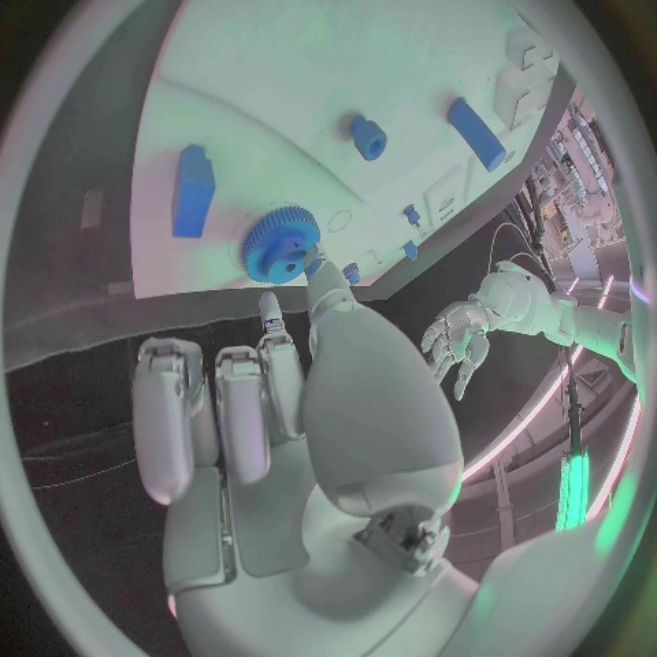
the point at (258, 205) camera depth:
9.5 cm
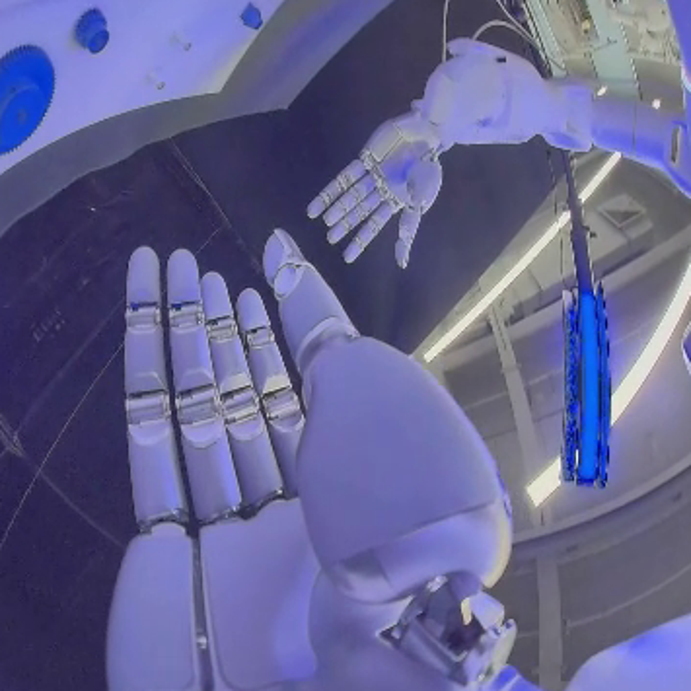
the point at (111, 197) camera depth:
52.3 cm
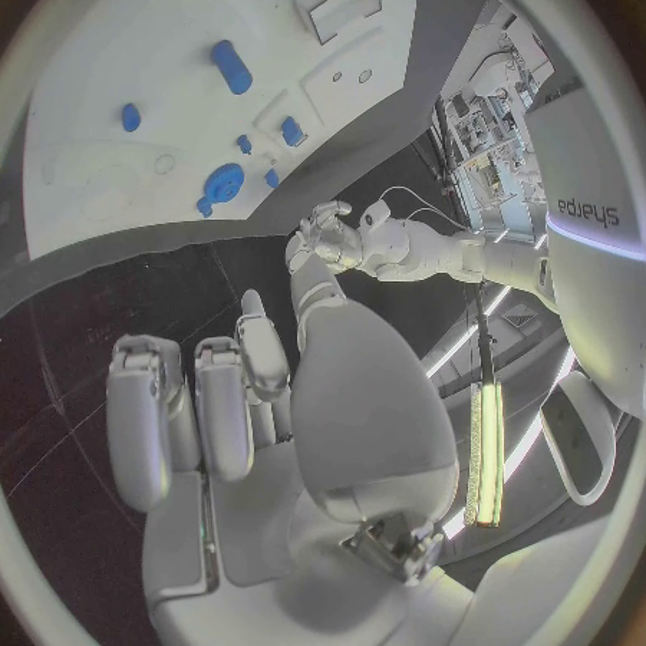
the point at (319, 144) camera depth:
30.0 cm
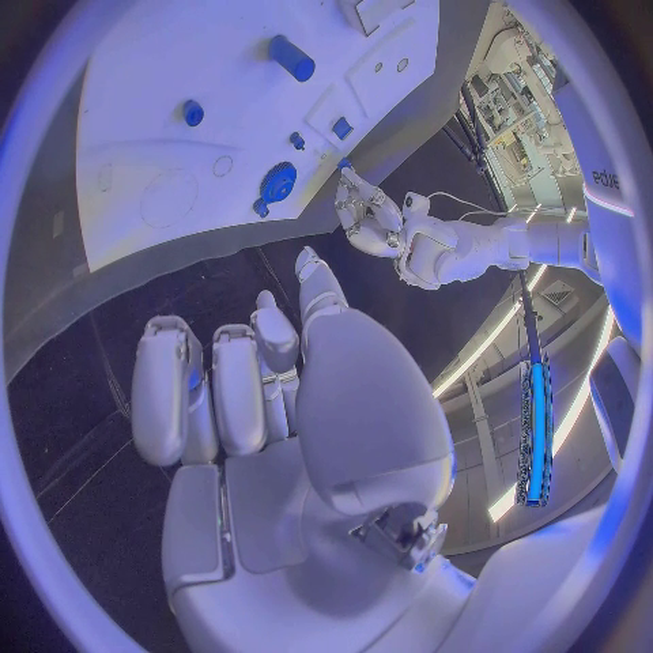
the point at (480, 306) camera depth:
101.4 cm
